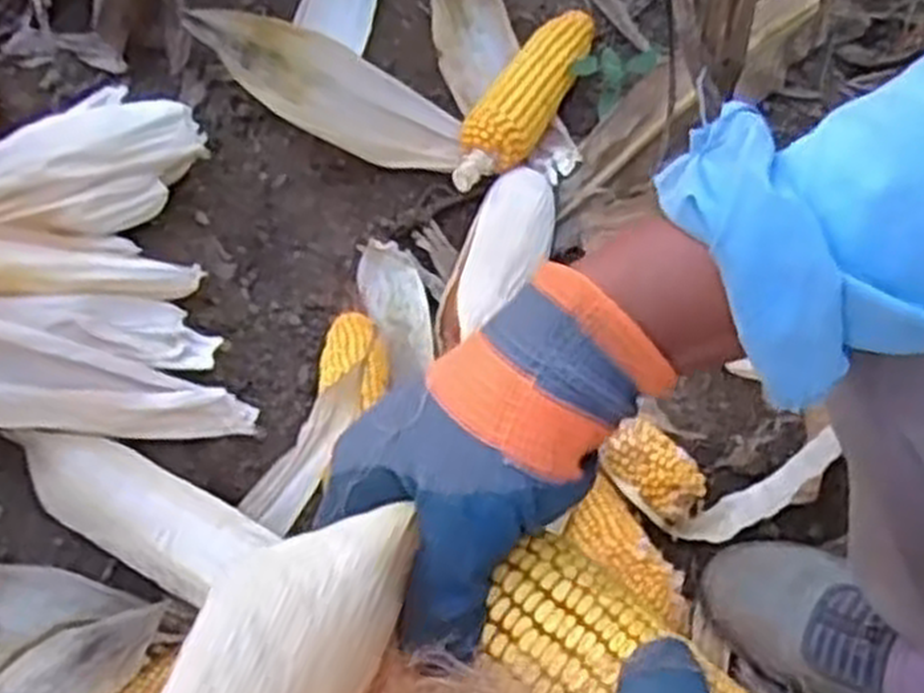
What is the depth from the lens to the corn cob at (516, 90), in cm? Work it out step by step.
Opposite edges: (592, 19), (455, 188)
Real size across the line of sight ≈ 19.2 cm
Apparent size = sqrt((592 - 455)^2 + (188 - 19)^2) = 218 px
Focal length ≈ 1000 px
Distance from the camera = focal length * real size / apparent size = 1000 * 19.2 / 218 = 88.1 cm
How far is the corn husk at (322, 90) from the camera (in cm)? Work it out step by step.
Opposite edges: (186, 14), (458, 161)
Real size across the line of sight ≈ 25.7 cm
Apparent size = sqrt((458 - 186)^2 + (161 - 14)^2) = 309 px
Distance from the camera = focal length * real size / apparent size = 1000 * 25.7 / 309 = 83.2 cm
